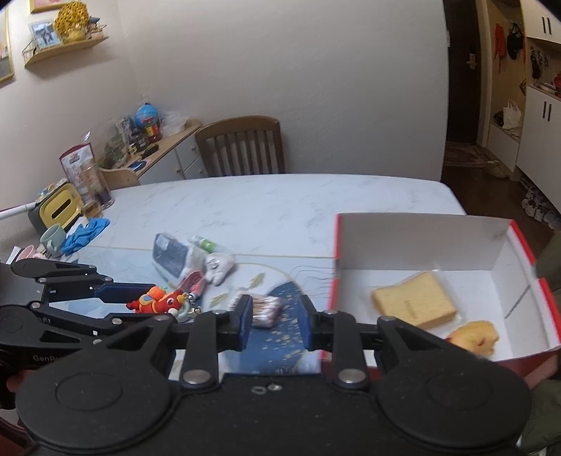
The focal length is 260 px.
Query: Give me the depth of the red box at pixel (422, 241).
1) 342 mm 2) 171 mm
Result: 1)
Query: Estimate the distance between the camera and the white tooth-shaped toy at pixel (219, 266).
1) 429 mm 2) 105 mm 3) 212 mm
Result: 1)
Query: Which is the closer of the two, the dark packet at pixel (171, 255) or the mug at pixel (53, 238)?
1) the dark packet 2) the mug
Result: 1)
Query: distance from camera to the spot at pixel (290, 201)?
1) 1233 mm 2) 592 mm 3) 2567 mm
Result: 2)
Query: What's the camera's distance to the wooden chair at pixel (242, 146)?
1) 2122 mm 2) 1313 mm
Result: 2)
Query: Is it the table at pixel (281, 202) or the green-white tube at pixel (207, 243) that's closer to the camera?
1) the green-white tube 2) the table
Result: 1)
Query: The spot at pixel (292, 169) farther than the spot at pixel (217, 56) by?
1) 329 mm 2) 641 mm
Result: 1)
